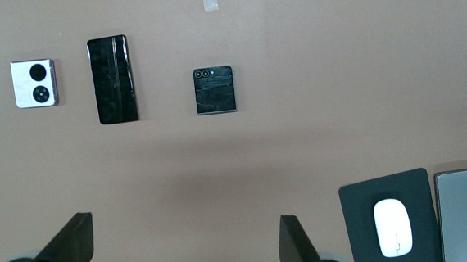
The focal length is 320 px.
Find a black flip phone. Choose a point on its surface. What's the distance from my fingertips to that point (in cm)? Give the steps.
Where the fingertips would meet: at (187, 221), depth ≈ 16.4 cm
Black flip phone: at (109, 55), depth ≈ 57.5 cm
Ahead = object depth - fingertip depth = 57.5 - 16.4 = 41.1 cm
Right of the fingertips ≈ -16.7 cm
Down from the fingertips ≈ -14.7 cm
Distance = √(ahead² + right² + down²) = √(41.1² + (-16.7)² + (-14.7)²) = 46.7 cm
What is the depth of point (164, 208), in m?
0.610
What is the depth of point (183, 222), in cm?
61.1
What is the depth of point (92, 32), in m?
0.578
